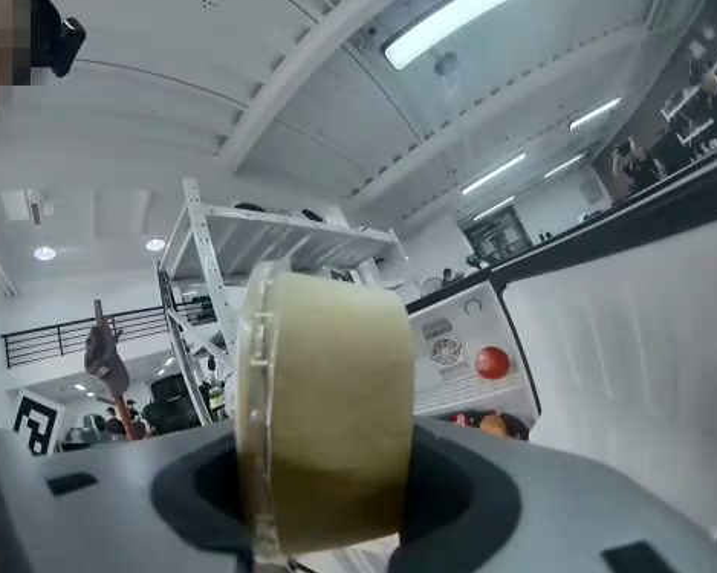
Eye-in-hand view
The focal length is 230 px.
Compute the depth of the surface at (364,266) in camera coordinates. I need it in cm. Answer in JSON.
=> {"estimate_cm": 257.0}
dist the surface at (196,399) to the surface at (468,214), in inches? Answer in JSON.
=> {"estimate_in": 213.2}
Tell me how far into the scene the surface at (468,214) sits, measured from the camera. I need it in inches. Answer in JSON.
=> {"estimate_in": 186.4}
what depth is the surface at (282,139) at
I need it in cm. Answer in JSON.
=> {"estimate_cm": 172.8}
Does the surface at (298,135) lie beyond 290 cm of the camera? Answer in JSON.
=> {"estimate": false}
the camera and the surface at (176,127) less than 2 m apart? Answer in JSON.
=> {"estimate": true}
